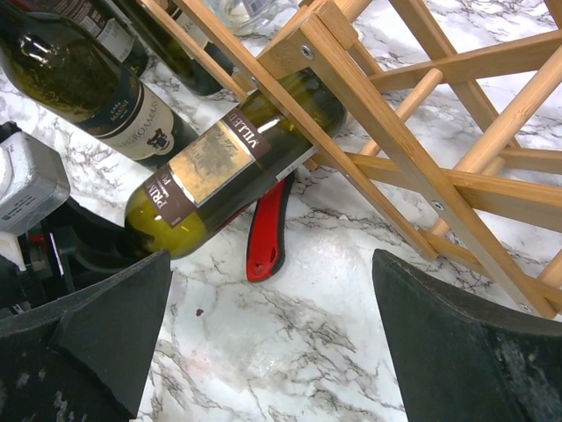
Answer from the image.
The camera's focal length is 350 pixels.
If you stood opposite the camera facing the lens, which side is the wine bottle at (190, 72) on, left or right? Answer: Right
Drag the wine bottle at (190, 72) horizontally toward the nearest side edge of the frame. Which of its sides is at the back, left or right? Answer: Right
